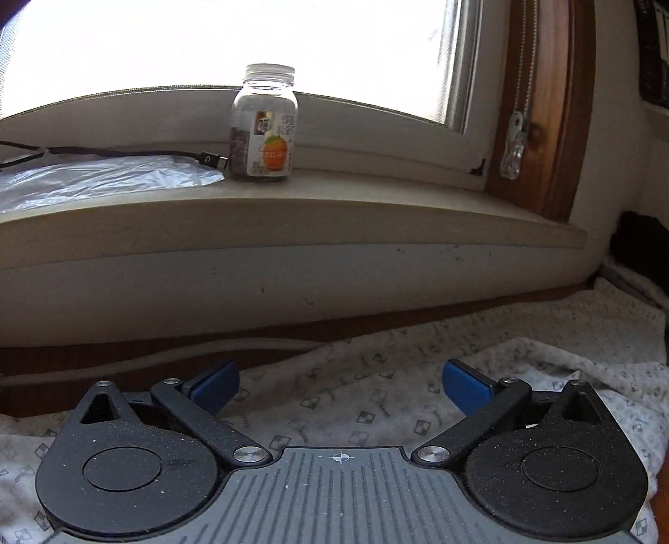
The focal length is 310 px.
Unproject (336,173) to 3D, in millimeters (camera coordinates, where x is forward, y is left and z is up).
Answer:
(294, 4, 109)

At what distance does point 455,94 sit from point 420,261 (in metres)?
0.247

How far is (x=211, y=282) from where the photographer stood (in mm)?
208

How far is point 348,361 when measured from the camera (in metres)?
0.210

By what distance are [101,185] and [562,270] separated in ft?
1.952

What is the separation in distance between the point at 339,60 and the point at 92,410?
14.23 inches

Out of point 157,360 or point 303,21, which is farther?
point 303,21

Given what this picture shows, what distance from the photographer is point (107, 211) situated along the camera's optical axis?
0.408 feet

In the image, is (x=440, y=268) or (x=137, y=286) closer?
(x=137, y=286)

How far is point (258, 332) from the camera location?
0.237 metres

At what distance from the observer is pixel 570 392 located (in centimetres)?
7.2

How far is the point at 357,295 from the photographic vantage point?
0.887ft

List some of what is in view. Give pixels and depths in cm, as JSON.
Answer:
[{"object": "jar", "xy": [264, 126], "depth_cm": 18.5}, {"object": "windowsill", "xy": [293, 214], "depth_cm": 17.2}, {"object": "plastic sheet", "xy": [105, 178], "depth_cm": 15.0}]

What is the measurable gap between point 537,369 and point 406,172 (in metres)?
0.256

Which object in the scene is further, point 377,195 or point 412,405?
point 377,195

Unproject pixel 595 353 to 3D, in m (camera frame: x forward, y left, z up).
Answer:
(0.265, -0.291, -0.078)

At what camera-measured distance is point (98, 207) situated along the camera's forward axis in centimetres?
12.2

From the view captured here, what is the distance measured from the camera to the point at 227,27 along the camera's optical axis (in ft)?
0.709
